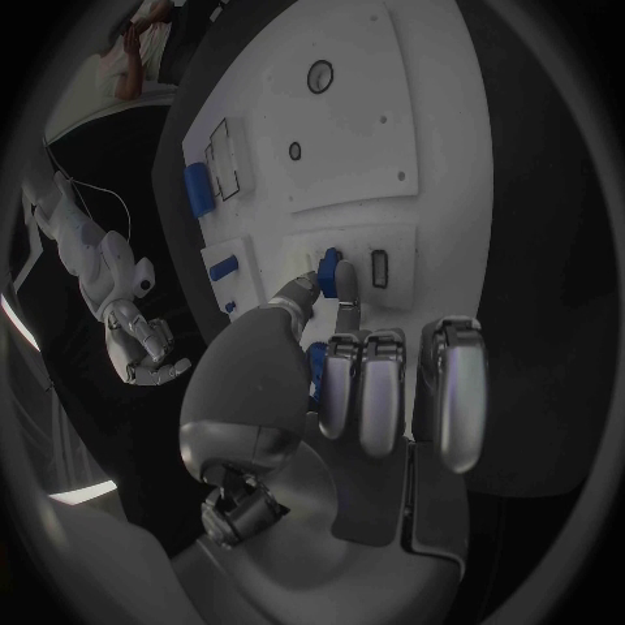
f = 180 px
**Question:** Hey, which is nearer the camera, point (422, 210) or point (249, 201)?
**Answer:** Point (422, 210)

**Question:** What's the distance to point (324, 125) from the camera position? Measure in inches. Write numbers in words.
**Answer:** Four inches

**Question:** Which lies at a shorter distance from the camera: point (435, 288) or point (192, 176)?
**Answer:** Point (435, 288)

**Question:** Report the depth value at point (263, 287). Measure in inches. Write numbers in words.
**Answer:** Nine inches

